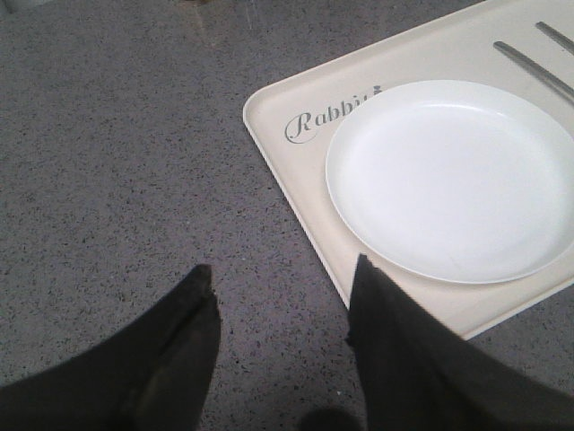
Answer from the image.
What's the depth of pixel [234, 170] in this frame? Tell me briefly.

It's 14.6 inches away.

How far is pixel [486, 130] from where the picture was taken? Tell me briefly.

Maybe 14.2 inches.

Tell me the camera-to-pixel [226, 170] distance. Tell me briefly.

14.6 inches or so.

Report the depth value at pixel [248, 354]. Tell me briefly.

The depth is 11.2 inches.

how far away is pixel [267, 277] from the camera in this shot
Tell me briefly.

12.3 inches, roughly.

